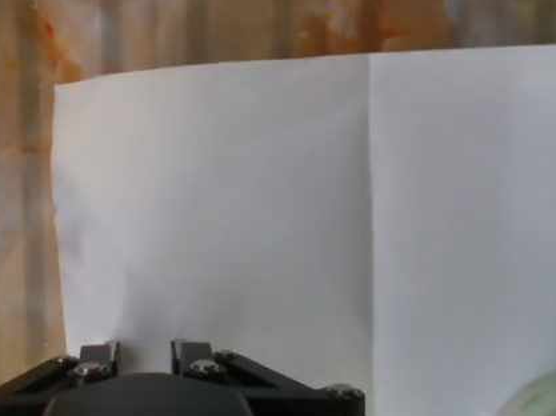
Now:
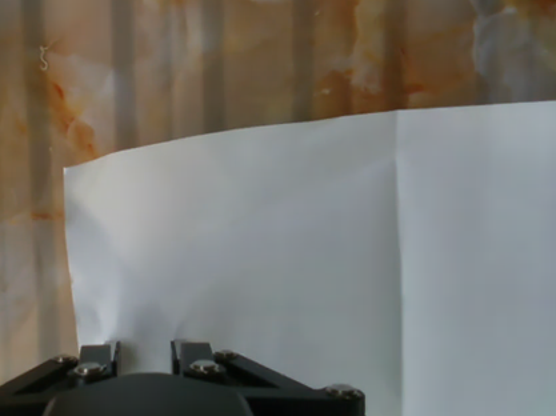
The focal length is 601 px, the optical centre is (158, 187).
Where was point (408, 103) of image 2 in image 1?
[382, 47]
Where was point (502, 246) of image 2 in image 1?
[469, 186]
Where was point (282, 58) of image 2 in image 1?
[262, 1]
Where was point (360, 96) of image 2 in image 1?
[337, 40]
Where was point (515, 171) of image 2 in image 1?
[483, 114]
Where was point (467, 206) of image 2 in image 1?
[436, 147]
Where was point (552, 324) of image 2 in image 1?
[517, 264]
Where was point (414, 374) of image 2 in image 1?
[383, 309]
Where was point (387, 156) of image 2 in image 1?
[361, 98]
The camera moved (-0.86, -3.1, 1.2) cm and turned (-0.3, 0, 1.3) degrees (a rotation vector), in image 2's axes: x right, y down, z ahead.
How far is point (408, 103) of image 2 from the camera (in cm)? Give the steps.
Same point in image 1: (382, 47)
Lens distortion: small
Without the rotation = (382, 47) rotated by (0.3, 0, -1.3) degrees = (379, 39)
Parallax in y = 39 - 103 = -64 px
Pixels from centre = 39 - 187 = -148 px
Depth = (focal length × move down - pixels from centre × move ahead) / parallax = (601 × (-3.1) - (-148) × 1.2) / (-64) = (-1863.1 - (-177.6)) / (-64) = -1685.5 / (-64) = 26.3 cm
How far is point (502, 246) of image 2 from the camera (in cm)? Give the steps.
Same point in image 1: (469, 186)
Lens distortion: small
Without the rotation = (469, 186) rotated by (0.3, 0, -1.3) degrees = (469, 176)
Parallax in y = 176 - 246 = -70 px
Pixels from centre = 176 - 187 = -11 px
Depth = (focal length × move down - pixels from centre × move ahead) / parallax = (601 × (-3.1) - (-11) × 1.2) / (-70) = (-1863.1 - (-13.2)) / (-70) = -1849.9 / (-70) = 26.4 cm
